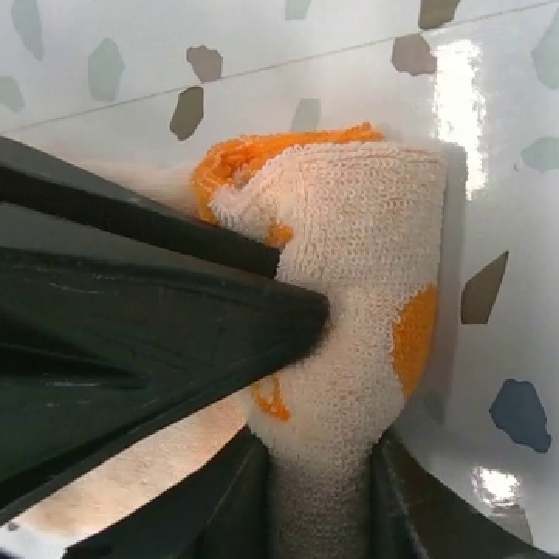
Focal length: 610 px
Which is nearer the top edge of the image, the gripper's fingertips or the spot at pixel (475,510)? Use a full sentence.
The gripper's fingertips are closer to the top edge than the spot at pixel (475,510).
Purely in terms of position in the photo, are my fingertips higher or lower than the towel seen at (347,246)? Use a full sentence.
The fingertips are lower in the photo.
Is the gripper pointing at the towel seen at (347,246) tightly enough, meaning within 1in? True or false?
False.
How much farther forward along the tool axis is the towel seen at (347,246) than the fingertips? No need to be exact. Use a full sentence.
Along the tool axis, the towel seen at (347,246) sits beyond the tool tip by 1cm.
